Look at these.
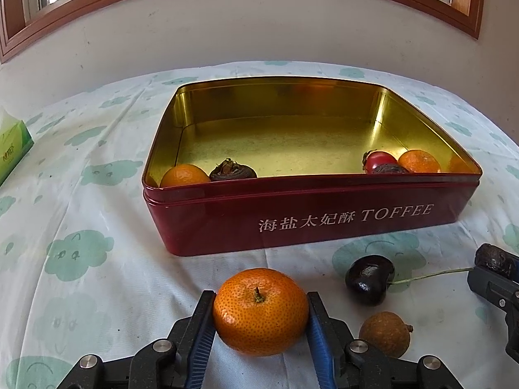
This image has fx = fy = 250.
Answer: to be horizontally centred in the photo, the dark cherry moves left.
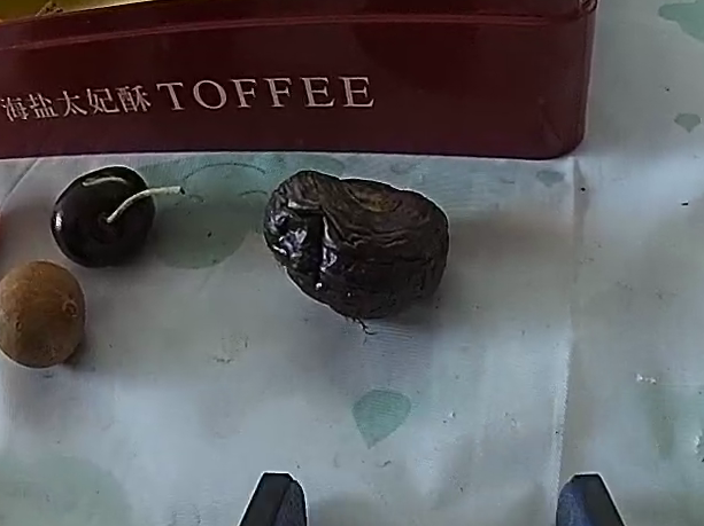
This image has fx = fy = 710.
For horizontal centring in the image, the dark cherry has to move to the right.
